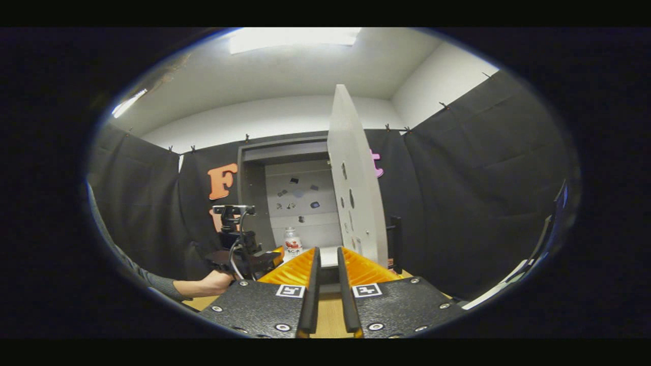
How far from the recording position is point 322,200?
0.928 meters

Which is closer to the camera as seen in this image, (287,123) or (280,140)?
(280,140)

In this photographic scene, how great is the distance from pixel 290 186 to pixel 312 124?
33.88 inches

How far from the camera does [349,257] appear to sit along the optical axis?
0.124m

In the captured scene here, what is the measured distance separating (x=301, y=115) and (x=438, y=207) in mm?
1575

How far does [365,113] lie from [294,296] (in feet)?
5.701

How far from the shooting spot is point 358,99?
1424mm

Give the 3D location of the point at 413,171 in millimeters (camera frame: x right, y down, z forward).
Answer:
(736, -226, 1119)

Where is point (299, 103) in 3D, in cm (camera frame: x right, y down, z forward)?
(-29.3, -114.9, 137.5)

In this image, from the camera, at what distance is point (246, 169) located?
0.584 m

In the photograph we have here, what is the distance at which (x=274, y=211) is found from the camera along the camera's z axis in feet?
2.912

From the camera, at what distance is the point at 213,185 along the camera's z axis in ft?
3.133

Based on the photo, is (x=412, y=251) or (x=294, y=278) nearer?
(x=294, y=278)

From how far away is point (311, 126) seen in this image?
1355 millimetres

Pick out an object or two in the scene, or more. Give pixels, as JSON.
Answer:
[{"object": "ceiling lamp", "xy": [295, 38]}]

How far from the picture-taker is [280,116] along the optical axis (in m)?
1.311

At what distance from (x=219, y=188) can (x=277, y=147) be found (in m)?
0.744

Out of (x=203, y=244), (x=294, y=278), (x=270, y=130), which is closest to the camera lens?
(x=294, y=278)
